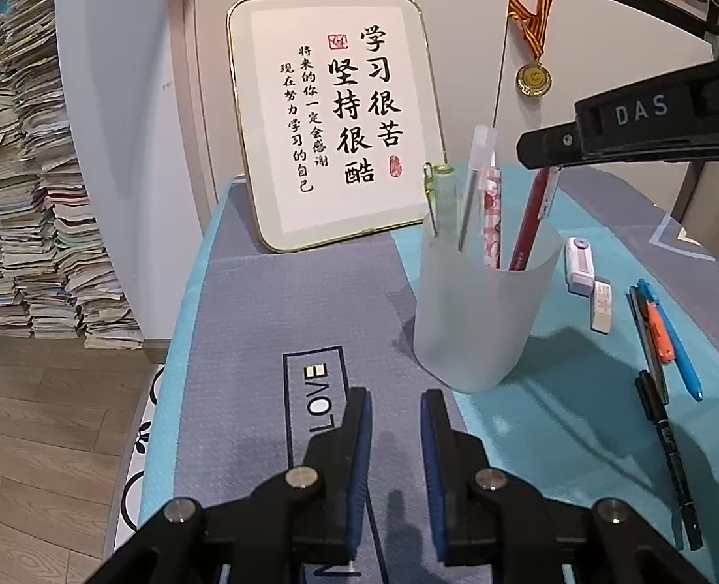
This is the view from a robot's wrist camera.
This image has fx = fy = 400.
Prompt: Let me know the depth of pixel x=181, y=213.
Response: 67.3 centimetres

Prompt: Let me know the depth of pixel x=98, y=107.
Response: 52.6 centimetres

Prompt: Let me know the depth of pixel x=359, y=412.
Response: 10.5 centimetres

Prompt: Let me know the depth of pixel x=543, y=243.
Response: 20.3 centimetres

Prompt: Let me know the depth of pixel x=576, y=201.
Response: 44.2 centimetres

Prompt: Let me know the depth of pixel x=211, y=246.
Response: 35.7 centimetres

